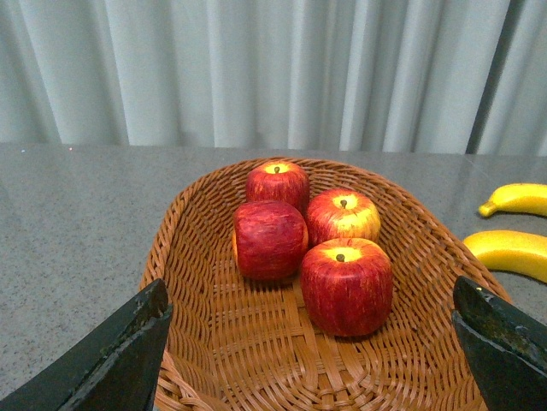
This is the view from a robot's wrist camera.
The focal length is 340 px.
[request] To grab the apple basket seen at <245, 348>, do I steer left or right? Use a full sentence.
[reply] To bring the tool in line with the apple basket seen at <245, 348>, nudge it left.
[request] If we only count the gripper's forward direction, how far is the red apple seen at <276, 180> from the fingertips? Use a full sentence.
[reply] Ignoring sideways offset, the red apple seen at <276, 180> is ahead of the fingertips along the tool axis by 23.2 centimetres.
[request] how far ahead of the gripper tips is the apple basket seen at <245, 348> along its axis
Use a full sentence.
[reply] The remaining forward travel before the fingers are even with the apple basket seen at <245, 348> is 8.5 centimetres.
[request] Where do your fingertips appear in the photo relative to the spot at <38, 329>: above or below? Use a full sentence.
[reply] In the photo, the fingertips are above the spot at <38, 329>.
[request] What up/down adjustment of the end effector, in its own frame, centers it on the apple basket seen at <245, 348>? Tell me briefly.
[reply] You'd move 13.9 centimetres down.
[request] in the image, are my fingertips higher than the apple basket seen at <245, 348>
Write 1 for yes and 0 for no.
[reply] 1.
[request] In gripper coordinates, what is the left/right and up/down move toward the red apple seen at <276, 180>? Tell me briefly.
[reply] It's 0.5 centimetres left and 7.4 centimetres down.
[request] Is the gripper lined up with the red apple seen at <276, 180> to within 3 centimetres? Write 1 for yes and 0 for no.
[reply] 0
